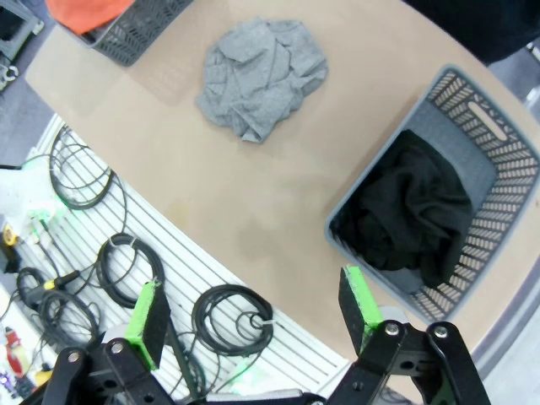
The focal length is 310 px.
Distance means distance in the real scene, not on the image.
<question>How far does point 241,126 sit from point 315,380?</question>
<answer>Around 569 mm</answer>
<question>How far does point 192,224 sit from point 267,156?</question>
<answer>Around 167 mm</answer>
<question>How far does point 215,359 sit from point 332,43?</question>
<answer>Around 705 mm</answer>
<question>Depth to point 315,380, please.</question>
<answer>Around 633 mm</answer>
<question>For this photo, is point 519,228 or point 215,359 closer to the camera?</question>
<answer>Point 519,228</answer>
